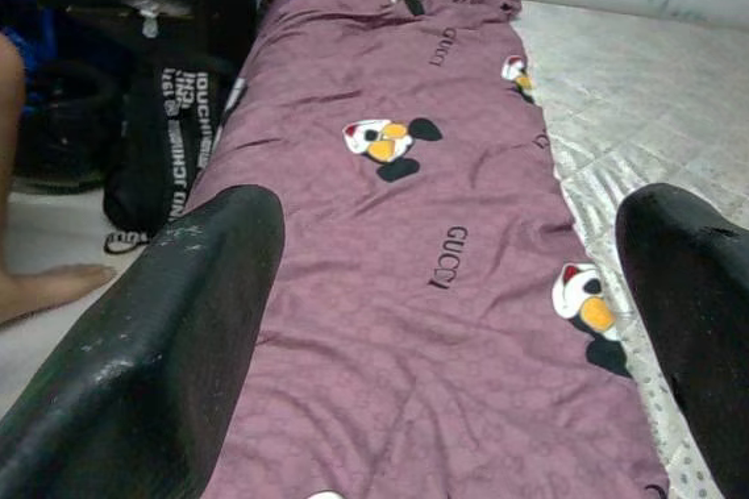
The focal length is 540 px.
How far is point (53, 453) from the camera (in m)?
0.050
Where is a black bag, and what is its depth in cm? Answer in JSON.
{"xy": [177, 96], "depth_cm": 99.5}
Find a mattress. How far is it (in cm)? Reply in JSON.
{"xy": [722, 113], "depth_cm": 94.9}
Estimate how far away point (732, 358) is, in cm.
6.7
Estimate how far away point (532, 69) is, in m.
0.982
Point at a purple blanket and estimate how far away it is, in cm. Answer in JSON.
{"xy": [437, 360], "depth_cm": 46.3}
